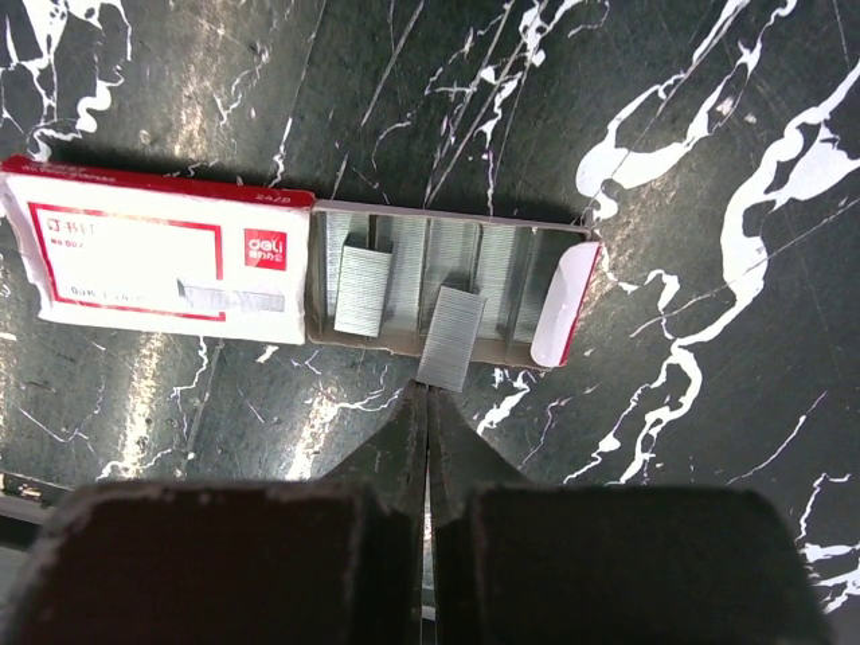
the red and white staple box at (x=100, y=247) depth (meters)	0.124
